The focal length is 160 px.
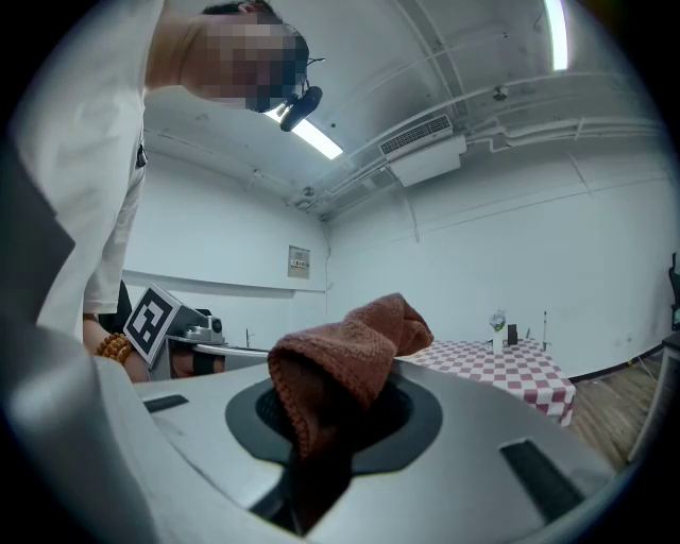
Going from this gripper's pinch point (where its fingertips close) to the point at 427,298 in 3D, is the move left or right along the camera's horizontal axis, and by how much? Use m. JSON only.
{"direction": "right", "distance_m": 1.080}

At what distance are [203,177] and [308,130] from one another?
5.368 ft

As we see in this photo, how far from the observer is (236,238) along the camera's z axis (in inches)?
77.06

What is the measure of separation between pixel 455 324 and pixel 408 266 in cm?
93.3

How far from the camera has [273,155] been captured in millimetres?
1827

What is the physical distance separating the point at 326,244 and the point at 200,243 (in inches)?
86.39

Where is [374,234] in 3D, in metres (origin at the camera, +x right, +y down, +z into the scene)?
(0.548, -0.601, 2.528)

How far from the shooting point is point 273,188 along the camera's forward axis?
236.7 cm

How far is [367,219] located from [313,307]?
179.6 centimetres

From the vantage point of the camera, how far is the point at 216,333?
155 mm

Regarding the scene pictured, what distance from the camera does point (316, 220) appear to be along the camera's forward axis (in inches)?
123.30

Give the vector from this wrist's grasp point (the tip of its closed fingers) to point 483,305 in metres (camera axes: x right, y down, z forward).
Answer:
(1.561, 0.314, 1.284)

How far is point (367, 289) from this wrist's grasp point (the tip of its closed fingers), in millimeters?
2385

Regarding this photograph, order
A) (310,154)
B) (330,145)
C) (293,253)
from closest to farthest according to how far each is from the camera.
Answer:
1. (330,145)
2. (310,154)
3. (293,253)

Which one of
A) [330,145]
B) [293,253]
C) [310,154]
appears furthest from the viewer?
[293,253]

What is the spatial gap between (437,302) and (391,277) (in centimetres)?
69.6

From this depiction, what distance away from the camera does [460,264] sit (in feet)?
5.381

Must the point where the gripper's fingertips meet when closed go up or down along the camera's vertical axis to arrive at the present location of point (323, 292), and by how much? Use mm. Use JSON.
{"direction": "down", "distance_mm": 348}

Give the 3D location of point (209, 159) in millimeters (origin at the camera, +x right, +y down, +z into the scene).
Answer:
(-1772, -1518, 1567)

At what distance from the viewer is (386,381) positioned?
0.239 feet

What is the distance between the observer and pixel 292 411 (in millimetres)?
62

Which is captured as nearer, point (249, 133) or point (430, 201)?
point (249, 133)

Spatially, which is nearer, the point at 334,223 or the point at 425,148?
the point at 425,148

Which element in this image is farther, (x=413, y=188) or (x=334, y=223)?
(x=334, y=223)

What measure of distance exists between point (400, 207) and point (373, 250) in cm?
77.6

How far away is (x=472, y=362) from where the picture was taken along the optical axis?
765 millimetres

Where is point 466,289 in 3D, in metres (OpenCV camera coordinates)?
(1.428, 0.203, 1.546)
